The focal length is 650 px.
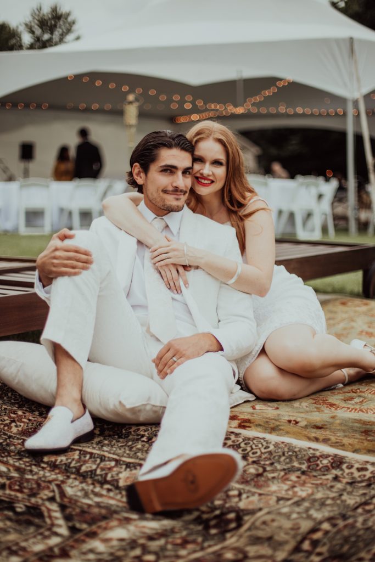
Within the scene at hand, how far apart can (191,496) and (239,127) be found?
15670 mm

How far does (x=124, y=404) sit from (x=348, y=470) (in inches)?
29.9

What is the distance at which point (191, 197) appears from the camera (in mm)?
2869

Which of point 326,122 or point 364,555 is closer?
point 364,555

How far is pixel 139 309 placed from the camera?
2555 millimetres

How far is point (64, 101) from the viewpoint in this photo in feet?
47.6

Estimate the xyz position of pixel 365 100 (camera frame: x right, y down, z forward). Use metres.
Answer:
(3.63, -3.68, 13.24)

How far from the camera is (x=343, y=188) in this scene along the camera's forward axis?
54.3 ft

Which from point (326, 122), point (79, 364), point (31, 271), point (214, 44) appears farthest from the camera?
point (326, 122)

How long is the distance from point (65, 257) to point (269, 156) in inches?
864

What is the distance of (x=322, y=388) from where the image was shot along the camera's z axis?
2930 millimetres

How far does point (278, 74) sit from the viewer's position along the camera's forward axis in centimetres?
853

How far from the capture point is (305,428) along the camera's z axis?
7.74 feet

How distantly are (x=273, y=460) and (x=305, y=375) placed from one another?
0.74m

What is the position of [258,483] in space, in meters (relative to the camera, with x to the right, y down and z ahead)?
(0.20, 0.58, 1.88)

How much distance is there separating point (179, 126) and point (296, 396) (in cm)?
1492

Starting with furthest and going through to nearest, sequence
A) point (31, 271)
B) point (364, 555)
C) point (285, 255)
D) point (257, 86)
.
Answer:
point (257, 86) → point (285, 255) → point (31, 271) → point (364, 555)

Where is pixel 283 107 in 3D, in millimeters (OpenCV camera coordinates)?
(2151, -3912, 14656)

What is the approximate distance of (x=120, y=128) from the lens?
53.2 ft

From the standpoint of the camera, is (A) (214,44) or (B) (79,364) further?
(A) (214,44)

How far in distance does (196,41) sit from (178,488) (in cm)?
749

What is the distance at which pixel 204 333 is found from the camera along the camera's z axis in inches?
91.5

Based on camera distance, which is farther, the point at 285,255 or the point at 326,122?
the point at 326,122
